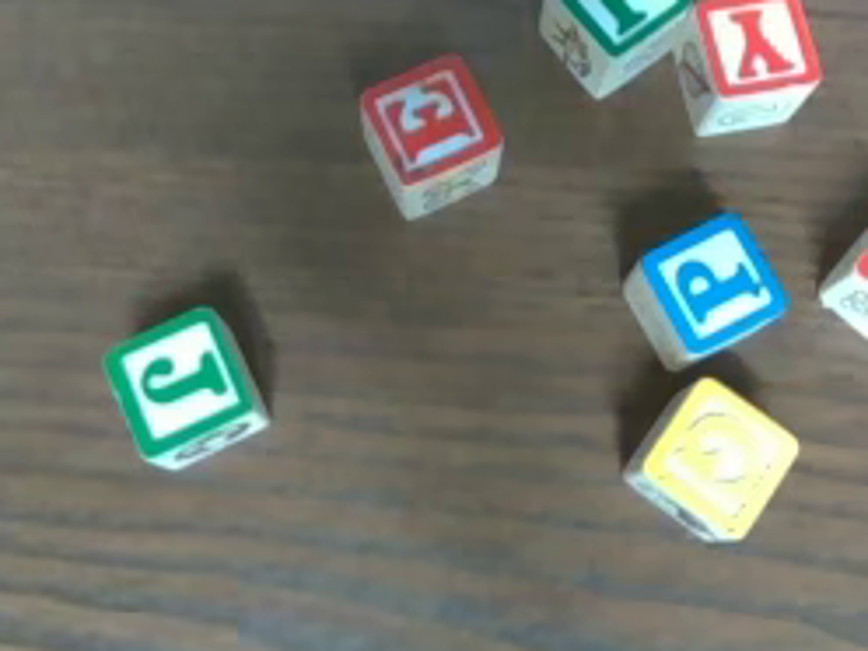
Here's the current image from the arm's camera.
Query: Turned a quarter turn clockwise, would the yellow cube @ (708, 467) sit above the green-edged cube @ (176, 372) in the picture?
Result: no
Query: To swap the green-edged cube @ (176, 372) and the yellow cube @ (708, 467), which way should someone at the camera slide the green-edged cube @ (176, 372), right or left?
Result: right
